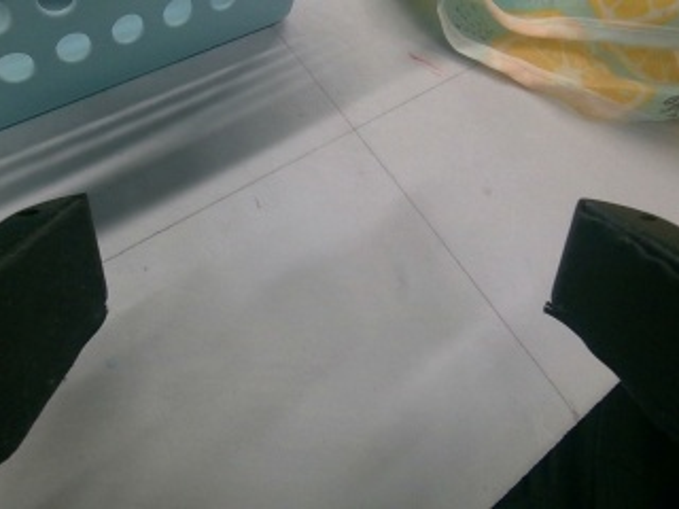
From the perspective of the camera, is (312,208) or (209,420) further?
(312,208)

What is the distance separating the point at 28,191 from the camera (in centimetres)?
11.9

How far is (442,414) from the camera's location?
0.126 meters

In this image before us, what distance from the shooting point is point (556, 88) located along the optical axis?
18.2 centimetres

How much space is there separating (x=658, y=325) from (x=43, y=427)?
4.85 inches

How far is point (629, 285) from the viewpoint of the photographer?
0.076 m

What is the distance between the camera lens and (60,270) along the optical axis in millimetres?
69

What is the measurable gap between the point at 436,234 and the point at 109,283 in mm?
96

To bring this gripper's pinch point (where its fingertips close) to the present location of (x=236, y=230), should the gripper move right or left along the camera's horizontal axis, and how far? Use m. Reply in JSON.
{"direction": "left", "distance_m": 0.024}

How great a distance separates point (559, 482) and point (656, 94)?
0.152 metres

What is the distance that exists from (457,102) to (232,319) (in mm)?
110

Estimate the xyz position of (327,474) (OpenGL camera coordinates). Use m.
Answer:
(-0.003, -0.054, -0.114)

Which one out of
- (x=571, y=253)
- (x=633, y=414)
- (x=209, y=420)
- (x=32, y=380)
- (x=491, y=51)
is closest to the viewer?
(x=32, y=380)

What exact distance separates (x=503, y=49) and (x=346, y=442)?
0.154 meters

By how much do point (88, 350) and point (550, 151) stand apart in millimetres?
161

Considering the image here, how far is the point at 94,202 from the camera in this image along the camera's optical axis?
4.83 inches

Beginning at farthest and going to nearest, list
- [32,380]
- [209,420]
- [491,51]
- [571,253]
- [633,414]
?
[491,51] → [633,414] → [209,420] → [571,253] → [32,380]

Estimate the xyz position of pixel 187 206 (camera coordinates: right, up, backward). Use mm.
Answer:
(-44, 14, -129)

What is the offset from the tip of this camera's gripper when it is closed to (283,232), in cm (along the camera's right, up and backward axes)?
(-1.1, 0.2, -2.6)

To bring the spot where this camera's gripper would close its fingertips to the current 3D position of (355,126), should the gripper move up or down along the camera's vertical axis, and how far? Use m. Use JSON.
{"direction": "up", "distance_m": 0.038}

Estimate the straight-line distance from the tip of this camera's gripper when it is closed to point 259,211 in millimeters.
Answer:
33

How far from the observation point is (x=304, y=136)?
14.7 centimetres

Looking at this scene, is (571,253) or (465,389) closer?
(571,253)

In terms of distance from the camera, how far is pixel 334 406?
120 mm

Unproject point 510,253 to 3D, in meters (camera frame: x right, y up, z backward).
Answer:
(0.053, 0.000, -0.150)

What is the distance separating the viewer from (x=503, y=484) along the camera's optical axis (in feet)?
0.406
